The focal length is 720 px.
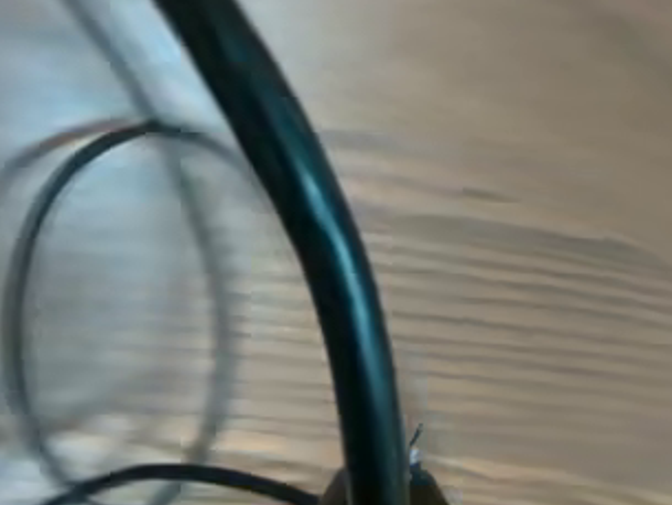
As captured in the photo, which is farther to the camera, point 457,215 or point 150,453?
point 457,215

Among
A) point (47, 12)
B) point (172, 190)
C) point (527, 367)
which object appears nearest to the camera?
point (47, 12)

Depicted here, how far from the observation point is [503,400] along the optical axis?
327 millimetres

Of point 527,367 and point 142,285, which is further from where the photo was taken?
point 527,367

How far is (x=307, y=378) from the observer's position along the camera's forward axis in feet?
0.920

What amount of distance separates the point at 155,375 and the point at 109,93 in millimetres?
96

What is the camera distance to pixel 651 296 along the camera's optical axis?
14.24 inches

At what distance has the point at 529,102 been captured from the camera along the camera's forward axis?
307mm

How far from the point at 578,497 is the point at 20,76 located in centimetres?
31.6

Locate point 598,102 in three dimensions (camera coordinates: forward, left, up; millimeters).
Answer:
(325, -123, 70)

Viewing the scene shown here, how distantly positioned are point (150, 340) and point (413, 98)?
0.441 feet

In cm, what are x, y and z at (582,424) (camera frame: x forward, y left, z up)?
(35.3, -12.5, -8.7)

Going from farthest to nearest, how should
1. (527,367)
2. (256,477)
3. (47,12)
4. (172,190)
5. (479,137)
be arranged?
1. (527,367)
2. (479,137)
3. (256,477)
4. (172,190)
5. (47,12)

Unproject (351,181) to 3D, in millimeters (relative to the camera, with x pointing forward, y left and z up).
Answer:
(276, -6, 27)

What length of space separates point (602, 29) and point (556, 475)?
217 millimetres

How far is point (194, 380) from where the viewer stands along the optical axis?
0.856 feet

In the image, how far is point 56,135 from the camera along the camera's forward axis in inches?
9.01

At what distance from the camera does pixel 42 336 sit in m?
0.236

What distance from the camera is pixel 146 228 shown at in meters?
0.245

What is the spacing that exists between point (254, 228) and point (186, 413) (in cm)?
7.1

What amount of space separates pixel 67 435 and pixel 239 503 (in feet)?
0.230

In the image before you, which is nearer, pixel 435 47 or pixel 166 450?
pixel 166 450

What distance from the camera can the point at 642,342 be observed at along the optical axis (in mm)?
364
